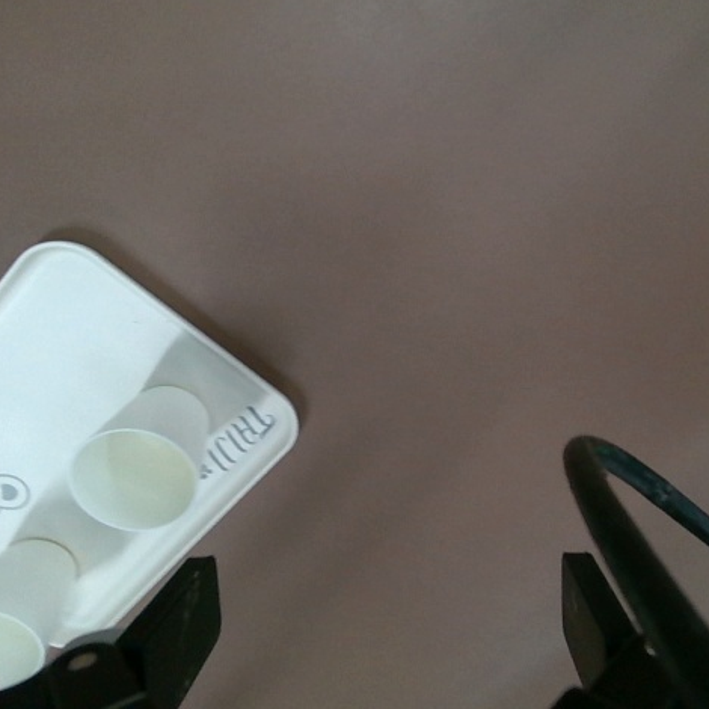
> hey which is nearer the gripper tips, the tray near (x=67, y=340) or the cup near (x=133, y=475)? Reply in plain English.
I'd say the cup.
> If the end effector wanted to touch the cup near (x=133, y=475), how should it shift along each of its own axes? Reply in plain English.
Move 17.4 cm to the left, 4.4 cm down and 20.3 cm forward.
